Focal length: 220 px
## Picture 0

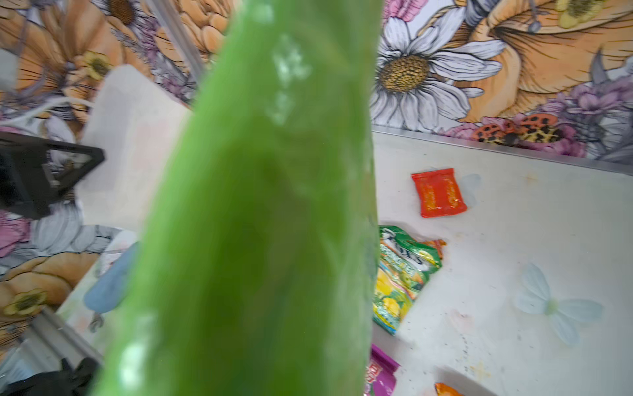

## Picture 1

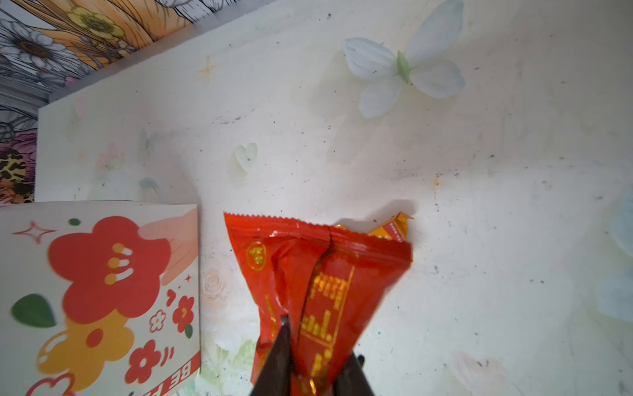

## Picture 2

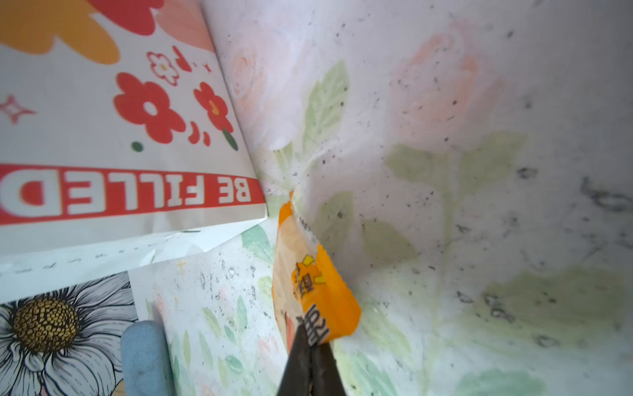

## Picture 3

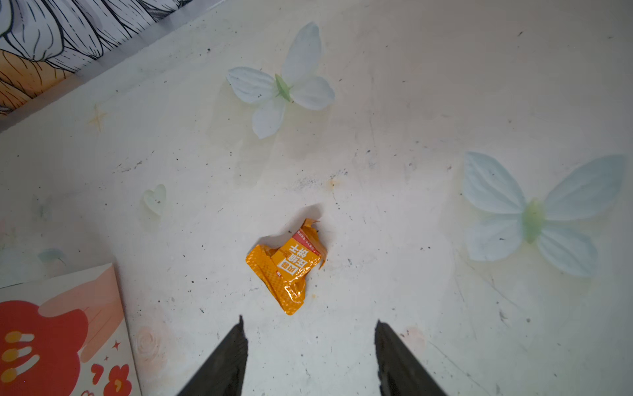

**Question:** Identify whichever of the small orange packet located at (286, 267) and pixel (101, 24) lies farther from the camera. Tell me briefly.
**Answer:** The more distant is pixel (101, 24).

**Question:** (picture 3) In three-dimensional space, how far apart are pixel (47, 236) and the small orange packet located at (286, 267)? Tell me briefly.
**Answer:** Roughly 35.5 centimetres in a straight line.

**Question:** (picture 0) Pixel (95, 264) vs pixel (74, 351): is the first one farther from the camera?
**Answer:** Yes.

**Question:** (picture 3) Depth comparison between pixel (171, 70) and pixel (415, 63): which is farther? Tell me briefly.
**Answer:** It's pixel (171, 70).

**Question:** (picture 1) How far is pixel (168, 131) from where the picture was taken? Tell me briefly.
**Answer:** It's roughly 33.0 centimetres from the lens.

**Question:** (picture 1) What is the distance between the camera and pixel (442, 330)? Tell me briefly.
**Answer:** It's 18.6 centimetres away.

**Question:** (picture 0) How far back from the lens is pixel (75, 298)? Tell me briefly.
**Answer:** 54.5 centimetres or so.

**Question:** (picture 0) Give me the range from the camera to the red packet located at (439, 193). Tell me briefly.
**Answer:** Looks like 46.2 centimetres.

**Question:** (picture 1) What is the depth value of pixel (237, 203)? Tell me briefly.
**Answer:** About 27.5 centimetres from the camera.

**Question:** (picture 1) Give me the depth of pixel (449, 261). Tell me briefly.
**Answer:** The camera is 18.6 centimetres from pixel (449, 261).

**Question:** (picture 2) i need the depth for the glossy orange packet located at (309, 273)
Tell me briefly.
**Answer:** Around 9.7 centimetres.

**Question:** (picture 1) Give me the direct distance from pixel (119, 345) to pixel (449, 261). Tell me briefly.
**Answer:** Just about 29.0 centimetres.

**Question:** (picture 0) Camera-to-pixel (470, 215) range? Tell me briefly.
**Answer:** 44.9 centimetres or so.

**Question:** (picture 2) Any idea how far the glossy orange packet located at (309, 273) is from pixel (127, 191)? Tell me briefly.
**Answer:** The distance is about 9.3 centimetres.

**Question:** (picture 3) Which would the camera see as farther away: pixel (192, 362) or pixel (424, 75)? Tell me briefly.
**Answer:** It's pixel (192, 362).

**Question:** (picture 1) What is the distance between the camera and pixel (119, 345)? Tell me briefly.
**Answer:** Around 19.1 centimetres.

